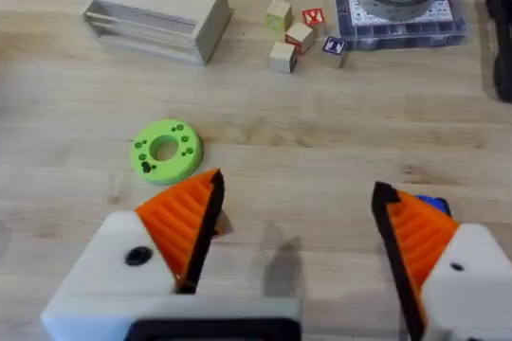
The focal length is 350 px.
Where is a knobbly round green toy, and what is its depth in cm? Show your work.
Position in the image: (164, 171)
Edge pixels: (142, 177), (191, 128)
Span in the image = √((191 − 142)² + (177 − 128)²) = 69 px
Physical span ≈ 8.7 cm
Distance from the camera = focal length × physical span ÷ span in the image = 350 × 8.7 ÷ 69 = 44.1 cm
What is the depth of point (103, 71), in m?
0.52
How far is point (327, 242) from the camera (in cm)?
41.5
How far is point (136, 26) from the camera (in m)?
0.52
